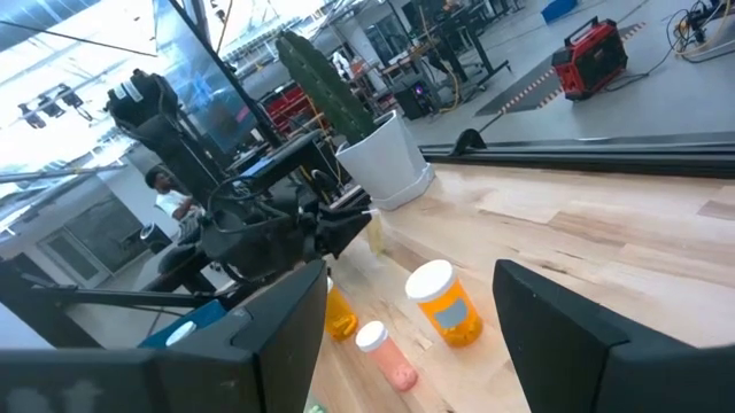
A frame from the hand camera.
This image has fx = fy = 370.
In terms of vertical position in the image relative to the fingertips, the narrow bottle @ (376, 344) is further down.
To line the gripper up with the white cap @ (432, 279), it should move 4.1 cm right and 11.2 cm down.
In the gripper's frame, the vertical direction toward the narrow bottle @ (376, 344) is down.
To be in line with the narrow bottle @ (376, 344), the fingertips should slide 0.7 cm left.
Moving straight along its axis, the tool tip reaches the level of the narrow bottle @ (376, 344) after 14.4 cm.
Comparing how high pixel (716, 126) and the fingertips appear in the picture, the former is higher.
